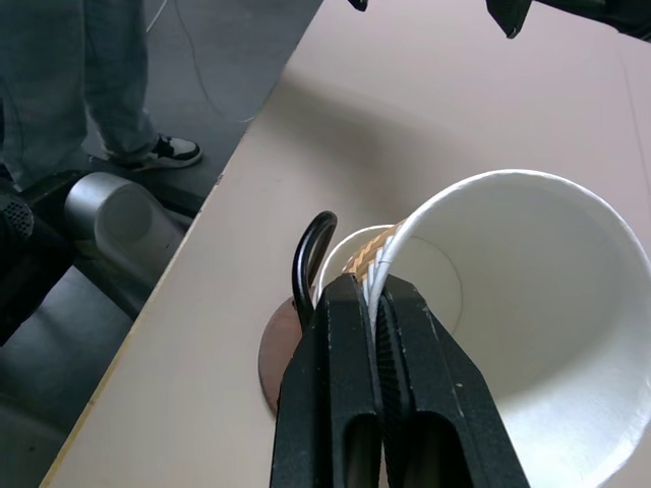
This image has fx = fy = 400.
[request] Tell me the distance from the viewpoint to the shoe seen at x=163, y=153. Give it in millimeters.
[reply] around 1287 millimeters
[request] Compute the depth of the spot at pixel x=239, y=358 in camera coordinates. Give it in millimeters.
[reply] around 253 millimeters
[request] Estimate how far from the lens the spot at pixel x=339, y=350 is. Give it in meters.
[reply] around 0.064 meters
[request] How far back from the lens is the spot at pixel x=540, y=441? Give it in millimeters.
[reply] around 98 millimeters
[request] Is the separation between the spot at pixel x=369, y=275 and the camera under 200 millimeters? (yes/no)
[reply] yes
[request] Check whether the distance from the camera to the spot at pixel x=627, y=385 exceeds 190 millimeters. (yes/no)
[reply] no
